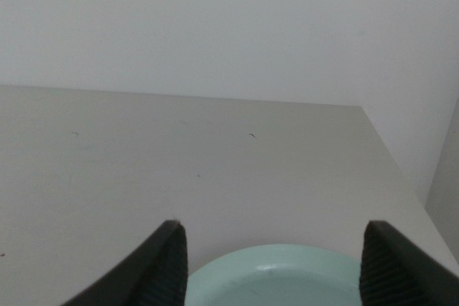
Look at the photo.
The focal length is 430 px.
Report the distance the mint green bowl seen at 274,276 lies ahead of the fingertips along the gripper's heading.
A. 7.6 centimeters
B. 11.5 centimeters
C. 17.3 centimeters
C
